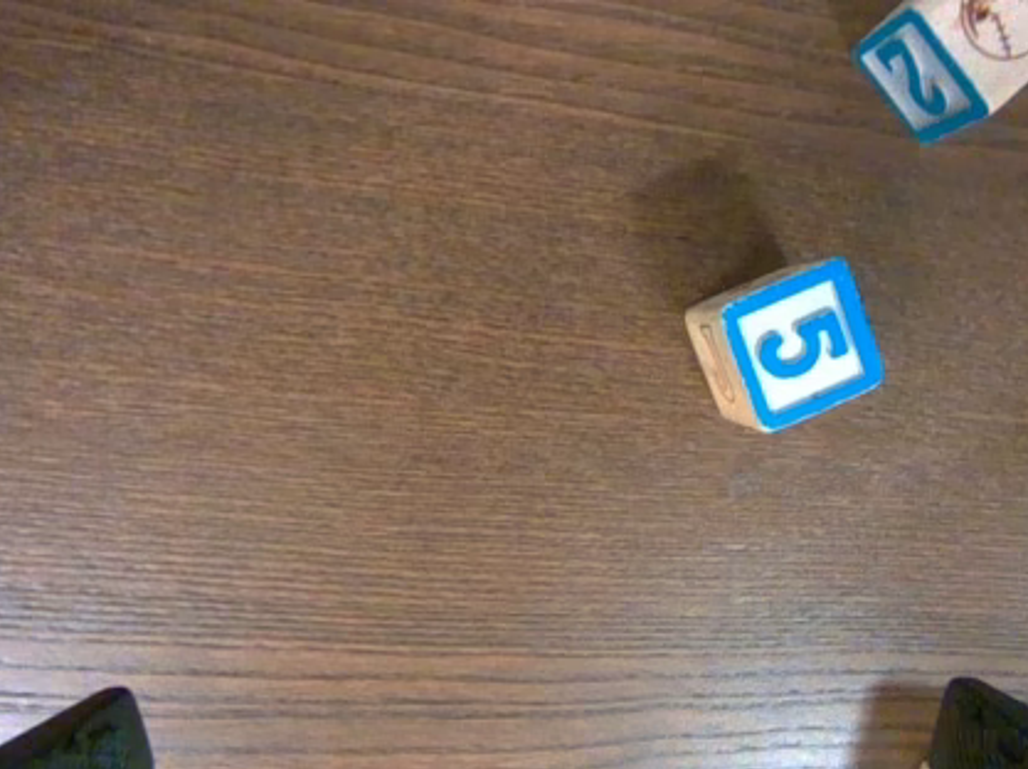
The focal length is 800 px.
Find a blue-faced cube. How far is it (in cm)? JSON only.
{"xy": [782, 333], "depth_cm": 17.4}
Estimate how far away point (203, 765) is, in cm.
20.8
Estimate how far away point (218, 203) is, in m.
0.190
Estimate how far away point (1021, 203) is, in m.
0.205
